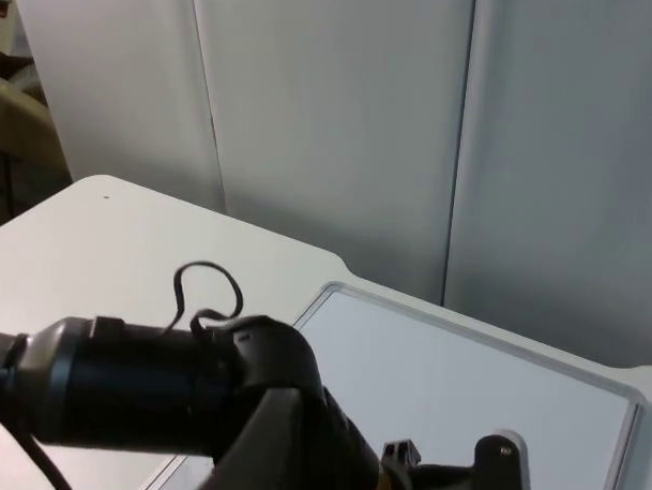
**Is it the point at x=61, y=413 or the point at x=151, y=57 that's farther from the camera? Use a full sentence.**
Out of the point at x=61, y=413 and the point at x=151, y=57, the one further from the camera is the point at x=151, y=57.

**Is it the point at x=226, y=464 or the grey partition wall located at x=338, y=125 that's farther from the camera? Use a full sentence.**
Out of the point at x=226, y=464 and the grey partition wall located at x=338, y=125, the one further from the camera is the grey partition wall located at x=338, y=125.

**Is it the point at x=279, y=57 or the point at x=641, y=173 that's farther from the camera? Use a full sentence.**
Out of the point at x=279, y=57 and the point at x=641, y=173, the one further from the camera is the point at x=279, y=57.

